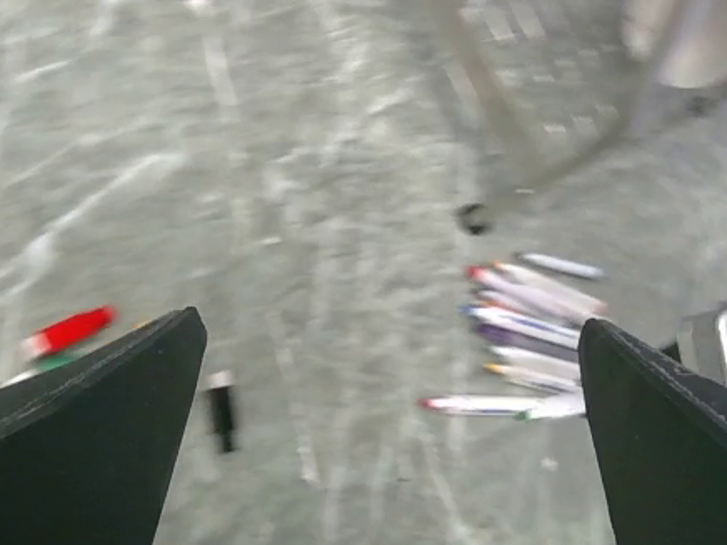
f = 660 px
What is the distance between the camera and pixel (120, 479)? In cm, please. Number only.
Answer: 11.4
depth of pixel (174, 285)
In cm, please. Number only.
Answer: 36.0
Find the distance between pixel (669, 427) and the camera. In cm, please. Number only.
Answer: 9.5
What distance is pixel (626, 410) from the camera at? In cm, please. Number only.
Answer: 11.5
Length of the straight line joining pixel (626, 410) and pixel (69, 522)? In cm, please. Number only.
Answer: 9.2
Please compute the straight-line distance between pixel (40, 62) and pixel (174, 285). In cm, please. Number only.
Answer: 13.9
